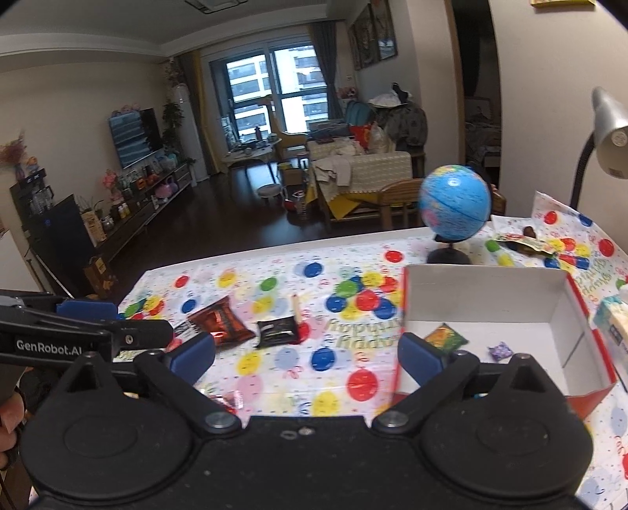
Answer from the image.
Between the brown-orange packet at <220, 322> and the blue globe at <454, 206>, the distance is 433 mm.
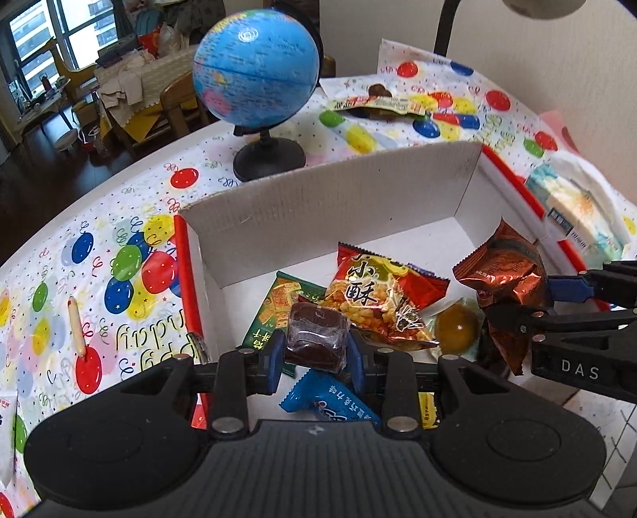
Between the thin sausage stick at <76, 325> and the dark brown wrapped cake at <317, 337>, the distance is 296 mm.
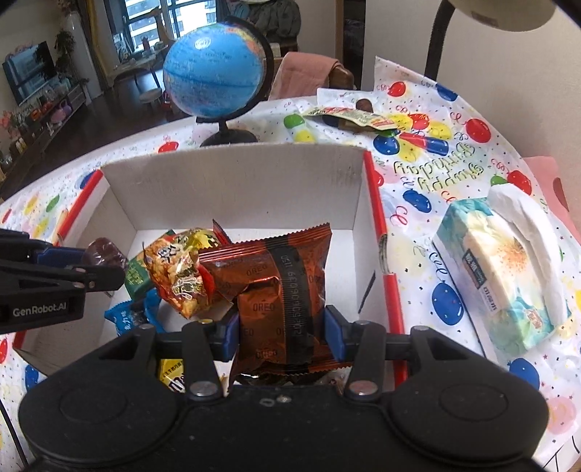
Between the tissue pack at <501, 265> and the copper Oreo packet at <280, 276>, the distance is 192 mm.
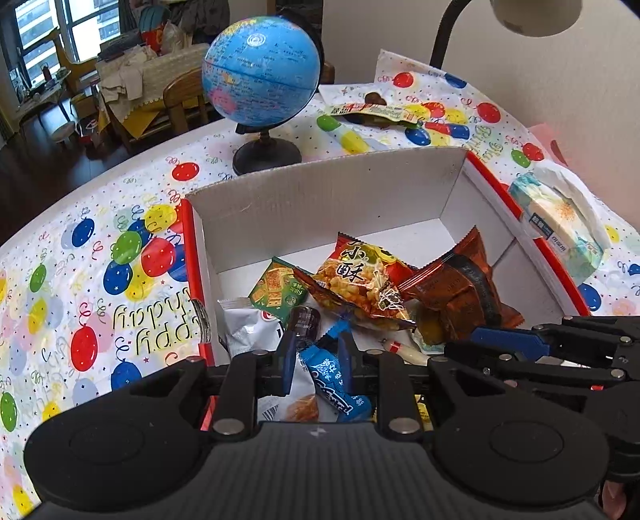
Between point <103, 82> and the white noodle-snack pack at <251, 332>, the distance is 1845 mm.
